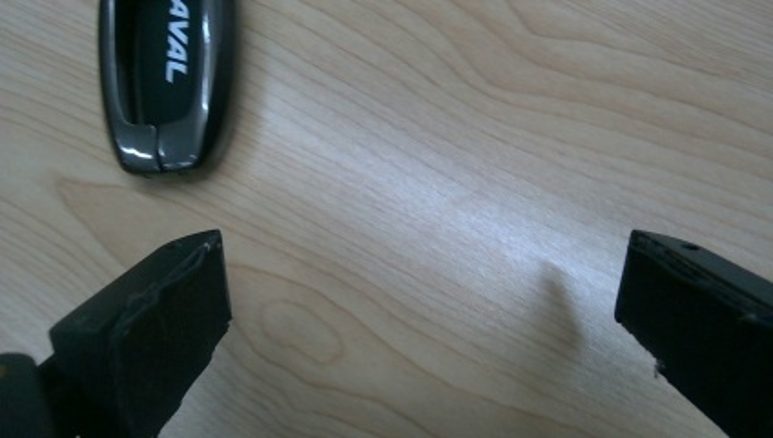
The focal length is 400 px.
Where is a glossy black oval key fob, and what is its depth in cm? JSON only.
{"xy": [168, 39], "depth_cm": 12.4}
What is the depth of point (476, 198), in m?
0.119
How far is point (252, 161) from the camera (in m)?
0.123
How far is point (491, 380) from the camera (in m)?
0.106
